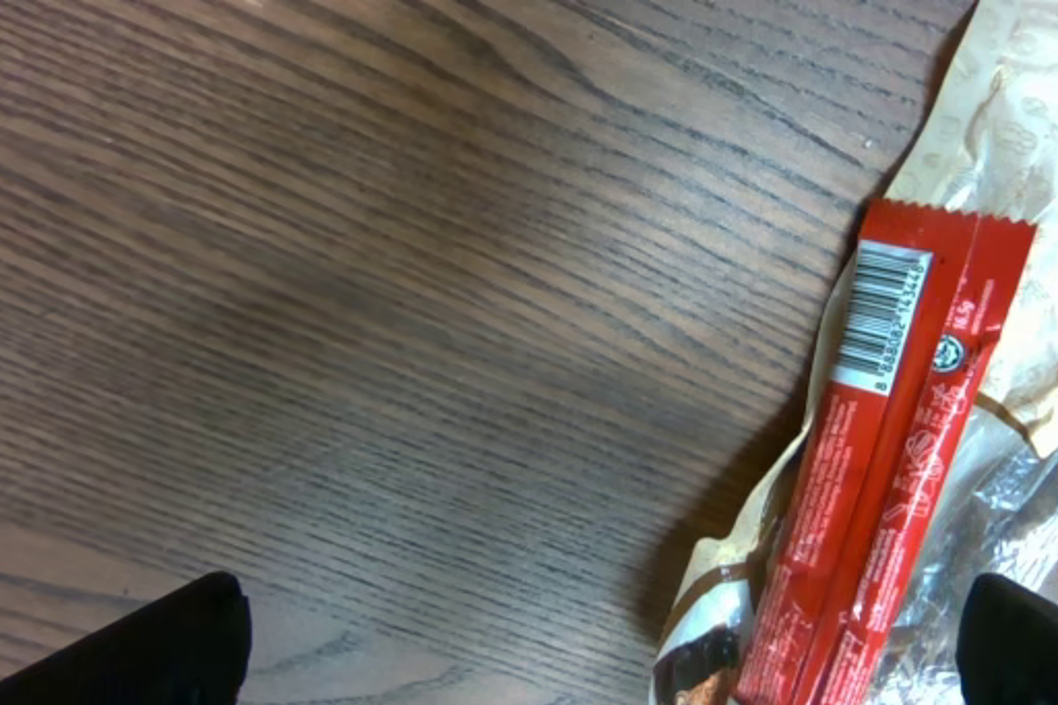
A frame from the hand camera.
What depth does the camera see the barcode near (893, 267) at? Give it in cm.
14.8
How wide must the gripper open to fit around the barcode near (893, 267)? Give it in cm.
1.3
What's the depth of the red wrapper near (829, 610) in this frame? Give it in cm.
15.2
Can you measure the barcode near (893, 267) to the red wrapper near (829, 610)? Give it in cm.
7.9
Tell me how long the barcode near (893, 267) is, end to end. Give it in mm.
32
